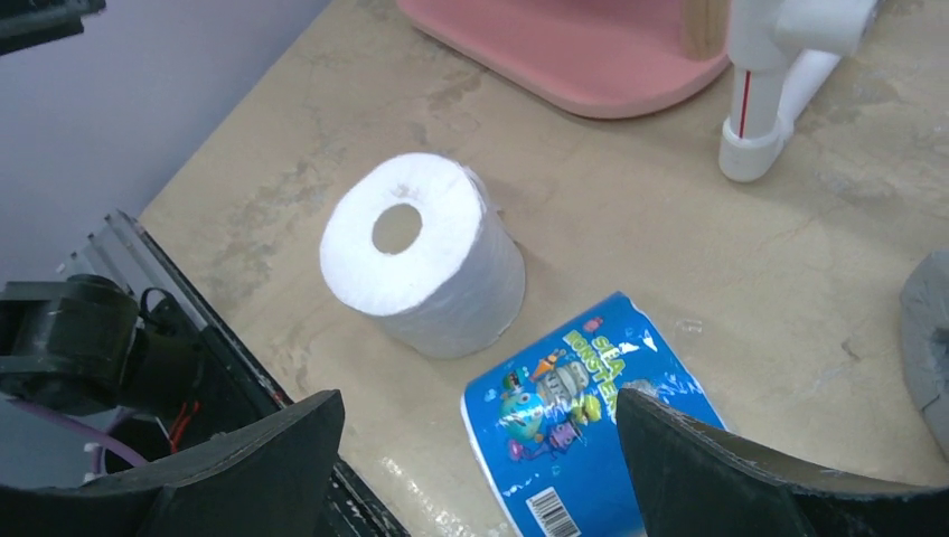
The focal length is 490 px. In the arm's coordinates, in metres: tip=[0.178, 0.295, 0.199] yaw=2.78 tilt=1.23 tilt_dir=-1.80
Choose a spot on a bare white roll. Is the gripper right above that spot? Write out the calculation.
Bare white roll: at (440, 291)
Spot straight below the gripper: (544, 434)
Gap right in the image: about -0.057 m
Gap up in the image: about 0.084 m
Image right, in the arm's axes = (cos(yaw), sin(yaw)) = (cos(2.78), sin(2.78)) = (-0.935, 0.354)
Image up, in the arm's axes = (-sin(yaw), cos(yaw)) = (-0.354, -0.935)
Move = gap right * image right + gap up * image up = -0.057 * (-0.935, 0.354) + 0.084 * (-0.354, -0.935) = (0.024, -0.099) m
New position = tip + move = (0.178, 0.295) + (0.024, -0.099) = (0.202, 0.196) m
Distance to move = sqrt(0.024^2 + (-0.099)^2) = 0.102 m
Lined up (within 0.02 m)? 0.102 >= 0.02, so no
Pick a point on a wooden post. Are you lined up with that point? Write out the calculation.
Wooden post: at (703, 34)
Spot straight below the gripper: (544, 434)
Gap right in the image: about 0.124 m
Gap up in the image: about 0.275 m
Image right, in the arm's axes = (cos(yaw), sin(yaw)) = (cos(2.78), sin(2.78)) = (-0.935, 0.354)
Image up, in the arm's axes = (-sin(yaw), cos(yaw)) = (-0.354, -0.935)
Move = gap right * image right + gap up * image up = 0.124 * (-0.935, 0.354) + 0.275 * (-0.354, -0.935) = (-0.213, -0.213) m
New position = tip + move = (0.178, 0.295) + (-0.213, -0.213) = (-0.035, 0.082) m
Distance to move = sqrt((-0.213)^2 + (-0.213)^2) = 0.301 m
Lined up (within 0.02 m)? 0.301 >= 0.02, so no
